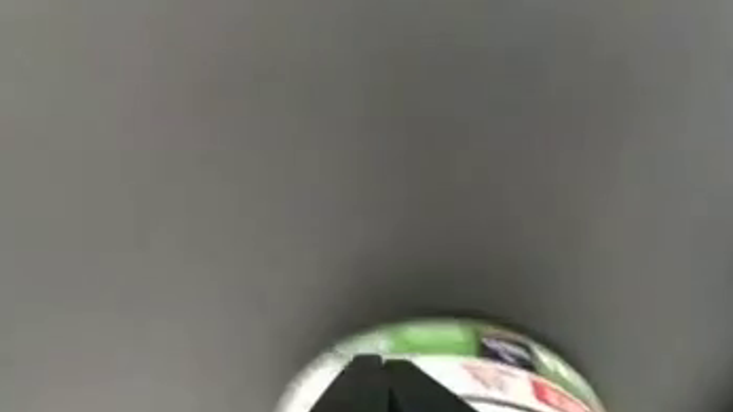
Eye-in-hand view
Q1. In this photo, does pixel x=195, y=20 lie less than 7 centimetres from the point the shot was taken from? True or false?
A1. false

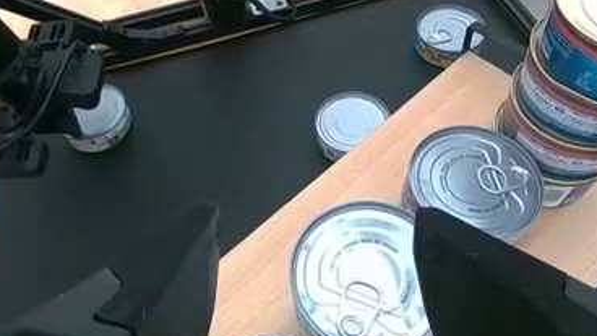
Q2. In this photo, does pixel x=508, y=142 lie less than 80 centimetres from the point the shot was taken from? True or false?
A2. true

